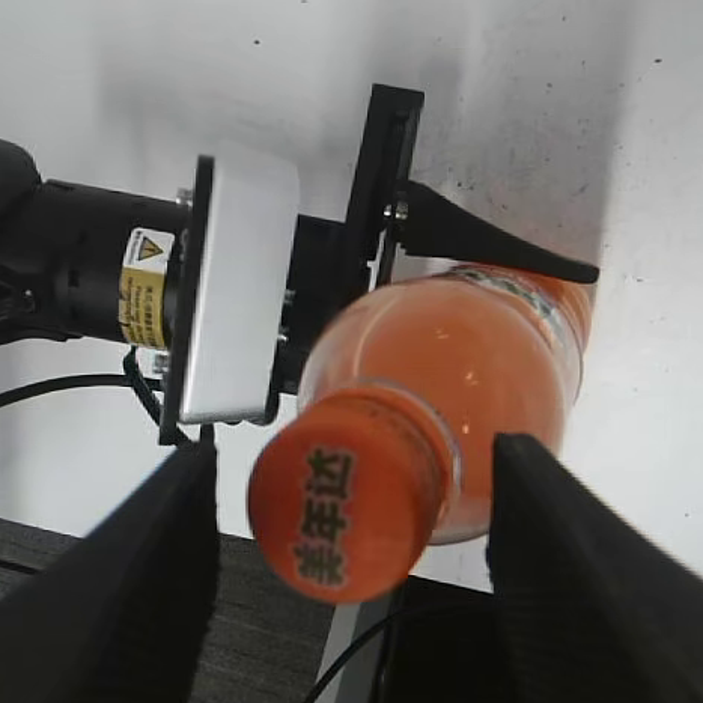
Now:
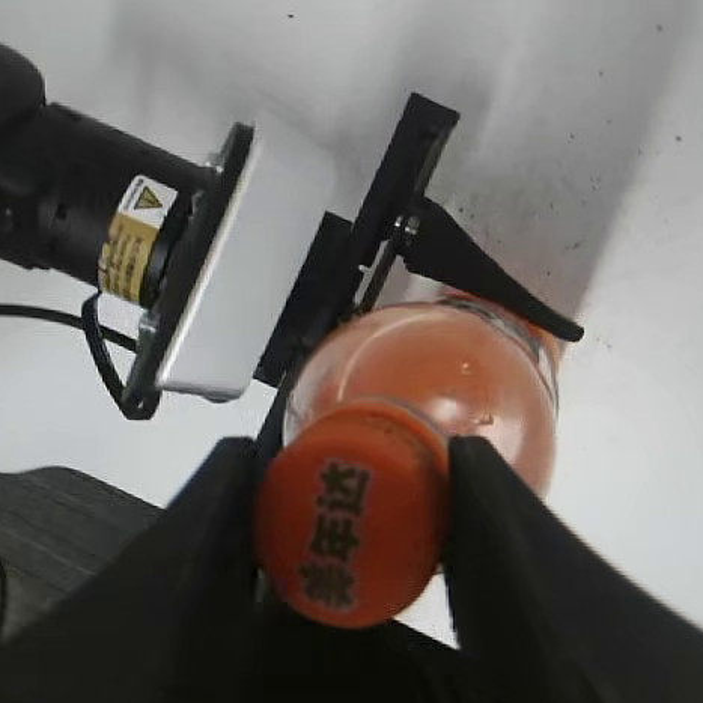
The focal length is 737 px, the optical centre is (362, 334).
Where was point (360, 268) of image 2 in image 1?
[367, 264]
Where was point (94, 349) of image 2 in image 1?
[145, 402]
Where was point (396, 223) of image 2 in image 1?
[386, 212]
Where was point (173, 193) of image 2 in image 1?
[170, 237]
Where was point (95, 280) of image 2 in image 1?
[121, 336]
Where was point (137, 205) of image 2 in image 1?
[140, 256]
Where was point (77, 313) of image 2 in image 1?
[122, 372]
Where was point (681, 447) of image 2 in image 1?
out of view
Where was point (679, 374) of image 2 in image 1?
out of view
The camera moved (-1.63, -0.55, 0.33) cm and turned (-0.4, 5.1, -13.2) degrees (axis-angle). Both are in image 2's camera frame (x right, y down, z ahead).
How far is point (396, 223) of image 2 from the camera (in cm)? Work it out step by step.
Match in image 1: (386, 212)
Lens distortion: small
Without the rotation = (386, 212) rotated by (0.4, -5.1, 13.2) degrees = (349, 208)
Parallax in x = 349 − 396 = -47 px
Pixels from centre = 349 − 362 = -13 px
Depth = (focal length × move right − pixels from centre × move ahead) ÷ parallax = (737 × (-1.63) − (-13) × 0.33) ÷ (-47) = (-1201.31 − (-4.29)) ÷ (-47) = -1197.02 ÷ (-47) = 25.5 cm
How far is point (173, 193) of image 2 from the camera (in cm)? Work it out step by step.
Match in image 1: (170, 237)
Lens distortion: small
Without the rotation = (170, 237) rotated by (0.4, -5.1, 13.2) degrees = (127, 179)
Parallax in x = 127 − 173 = -46 px
Pixels from centre = 127 − 362 = -235 px
Depth = (focal length × move right − pixels from centre × move ahead) ÷ parallax = (737 × (-1.63) − (-235) × 0.33) ÷ (-46) = (-1201.31 − (-77.55)) ÷ (-46) = -1123.76 ÷ (-46) = 24.4 cm
